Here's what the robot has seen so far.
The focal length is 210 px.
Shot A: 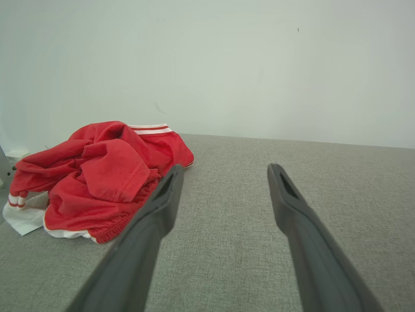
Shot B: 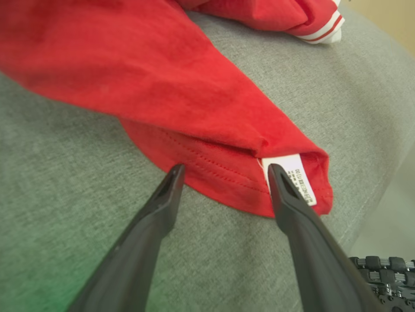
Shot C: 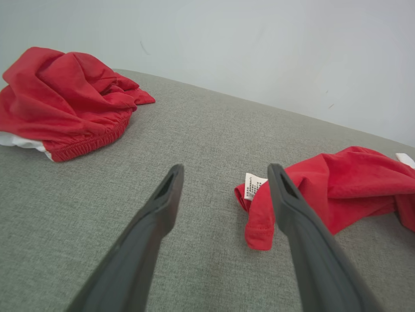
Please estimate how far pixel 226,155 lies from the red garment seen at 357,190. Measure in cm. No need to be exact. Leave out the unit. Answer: 14
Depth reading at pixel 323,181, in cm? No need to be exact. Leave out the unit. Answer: 16
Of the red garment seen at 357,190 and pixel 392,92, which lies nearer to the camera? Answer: red garment seen at 357,190
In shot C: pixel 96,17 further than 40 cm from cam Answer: yes
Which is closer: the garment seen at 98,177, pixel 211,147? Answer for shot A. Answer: garment seen at 98,177
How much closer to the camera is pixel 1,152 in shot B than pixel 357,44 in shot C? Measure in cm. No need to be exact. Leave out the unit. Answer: 40
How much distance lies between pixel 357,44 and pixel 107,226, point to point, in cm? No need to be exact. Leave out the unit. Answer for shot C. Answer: 65
